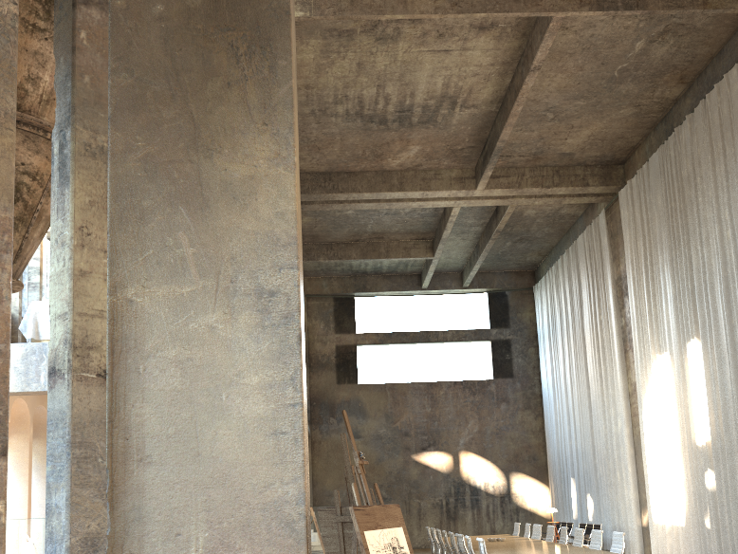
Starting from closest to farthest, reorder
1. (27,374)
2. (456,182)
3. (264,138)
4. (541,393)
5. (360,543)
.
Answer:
(360,543) → (264,138) → (27,374) → (456,182) → (541,393)

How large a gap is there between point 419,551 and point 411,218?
1036 cm

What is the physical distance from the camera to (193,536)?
4.41 m

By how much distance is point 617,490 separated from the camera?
20.5 m

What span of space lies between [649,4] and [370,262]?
1531 centimetres

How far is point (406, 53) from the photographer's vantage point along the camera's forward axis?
15.3m

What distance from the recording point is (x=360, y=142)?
1871 centimetres

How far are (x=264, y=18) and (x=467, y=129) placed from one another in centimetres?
1343

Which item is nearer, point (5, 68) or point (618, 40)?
point (5, 68)

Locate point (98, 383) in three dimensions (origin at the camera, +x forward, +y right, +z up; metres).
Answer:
(5.84, -1.91, -0.75)

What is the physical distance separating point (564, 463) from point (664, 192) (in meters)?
10.6

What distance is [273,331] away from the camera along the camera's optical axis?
473 centimetres

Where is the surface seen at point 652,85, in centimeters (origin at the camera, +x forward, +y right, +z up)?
(1680, 552, 368)

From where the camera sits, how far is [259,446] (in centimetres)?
456

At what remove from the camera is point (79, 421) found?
566 cm

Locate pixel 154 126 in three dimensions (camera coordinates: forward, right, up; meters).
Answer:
(5.04, -1.26, 0.87)

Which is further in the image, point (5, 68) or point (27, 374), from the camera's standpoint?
point (27, 374)

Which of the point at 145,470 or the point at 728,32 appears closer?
the point at 145,470

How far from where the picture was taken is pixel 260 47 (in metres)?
5.20

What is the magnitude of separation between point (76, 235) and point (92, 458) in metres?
1.58

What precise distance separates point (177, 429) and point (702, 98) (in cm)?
1451

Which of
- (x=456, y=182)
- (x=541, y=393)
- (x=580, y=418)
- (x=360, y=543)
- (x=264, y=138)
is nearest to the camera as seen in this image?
(x=360, y=543)

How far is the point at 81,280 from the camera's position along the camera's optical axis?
5933mm
